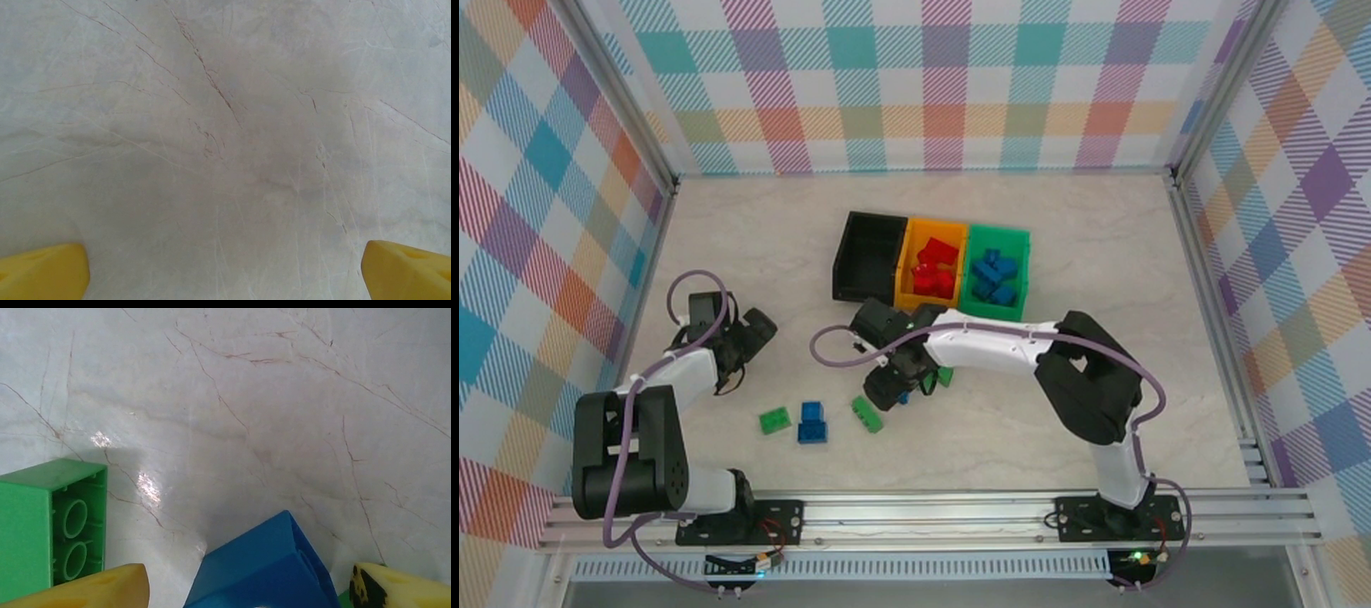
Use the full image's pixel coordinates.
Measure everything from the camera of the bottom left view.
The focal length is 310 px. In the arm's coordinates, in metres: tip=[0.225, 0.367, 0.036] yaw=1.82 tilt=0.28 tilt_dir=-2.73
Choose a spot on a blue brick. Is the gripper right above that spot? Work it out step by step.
Blue brick: at (268, 589)
Spot straight below the gripper: (249, 579)
Error right in the picture ≈ 0.005 m
Error up in the picture ≈ 0.001 m
Picture right, in the arm's axes = (cos(yaw), sin(yaw)) = (cos(1.82), sin(1.82)) = (-0.247, 0.969)
Picture up, in the arm's axes = (-sin(yaw), cos(yaw)) = (-0.969, -0.247)
Move = error right * picture right + error up * picture up = 0.005 * (-0.247, 0.969) + 0.001 * (-0.969, -0.247) = (-0.002, 0.005) m
Goal = tip + move = (0.225, 0.367) + (-0.002, 0.005) = (0.223, 0.372) m
Length of the move = sqrt((-0.002)^2 + 0.005^2) = 0.005 m
Lined up (within 0.02 m)? 0.005 < 0.02, so yes
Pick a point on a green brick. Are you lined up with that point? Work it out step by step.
Green brick: at (51, 537)
Spot straight below the gripper: (249, 579)
Error right in the picture ≈ -0.058 m
Error up in the picture ≈ 0.015 m
Picture right, in the arm's axes = (cos(yaw), sin(yaw)) = (cos(1.82), sin(1.82)) = (-0.247, 0.969)
Picture up, in the arm's axes = (-sin(yaw), cos(yaw)) = (-0.969, -0.247)
Move = error right * picture right + error up * picture up = -0.058 * (-0.247, 0.969) + 0.015 * (-0.969, -0.247) = (0.000, -0.060) m
Goal = tip + move = (0.225, 0.367) + (0.000, -0.060) = (0.225, 0.307) m
Length of the move = sqrt(0.000^2 + (-0.060)^2) = 0.060 m
Lined up (within 0.02 m)? 0.060 >= 0.02, so no
